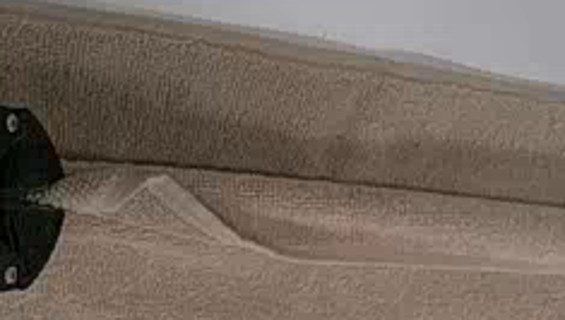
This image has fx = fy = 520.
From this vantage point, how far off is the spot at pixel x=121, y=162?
Somewhere near 23.2 cm.
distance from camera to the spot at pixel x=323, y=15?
Roughly 21.7 cm.
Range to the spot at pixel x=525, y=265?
Roughly 30.8 cm from the viewpoint.
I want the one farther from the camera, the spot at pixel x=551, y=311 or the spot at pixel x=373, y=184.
The spot at pixel x=551, y=311 is deeper.
